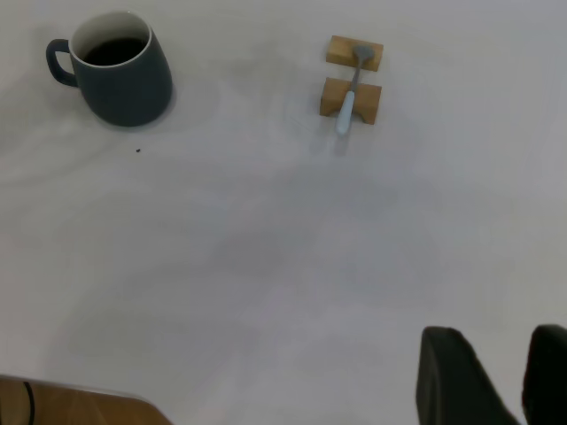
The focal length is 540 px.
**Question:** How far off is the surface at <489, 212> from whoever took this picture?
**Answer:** Its depth is about 20.7 in.

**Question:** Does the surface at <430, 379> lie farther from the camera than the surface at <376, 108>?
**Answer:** No.

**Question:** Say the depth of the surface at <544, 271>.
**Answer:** Depth: 19.6 in.

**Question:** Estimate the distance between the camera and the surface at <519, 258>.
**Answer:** It's 19.8 in away.

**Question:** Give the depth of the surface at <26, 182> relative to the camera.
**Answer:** The depth is 21.0 in.

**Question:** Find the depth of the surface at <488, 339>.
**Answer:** It's about 18.3 in away.

